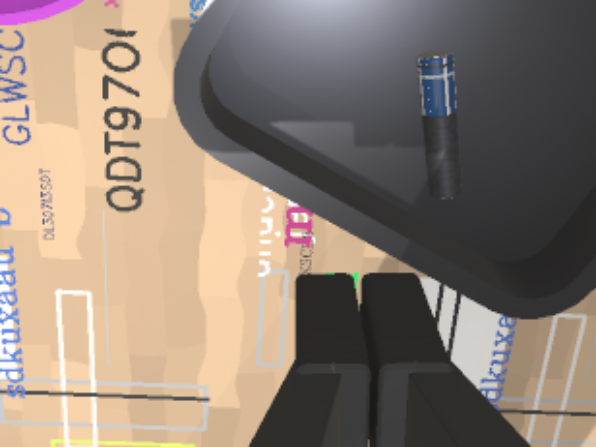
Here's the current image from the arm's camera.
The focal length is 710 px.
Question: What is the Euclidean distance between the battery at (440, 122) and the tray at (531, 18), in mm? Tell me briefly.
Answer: Estimated: 41 millimeters.

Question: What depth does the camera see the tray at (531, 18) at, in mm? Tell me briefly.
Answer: 205 millimeters or so.

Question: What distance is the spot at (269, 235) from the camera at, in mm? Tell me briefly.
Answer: 236 millimeters, roughly.

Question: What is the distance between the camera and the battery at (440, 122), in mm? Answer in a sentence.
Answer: It's roughly 207 millimeters from the lens.

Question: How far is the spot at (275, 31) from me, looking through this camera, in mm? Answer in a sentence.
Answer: The camera is 205 millimeters from the spot at (275, 31).

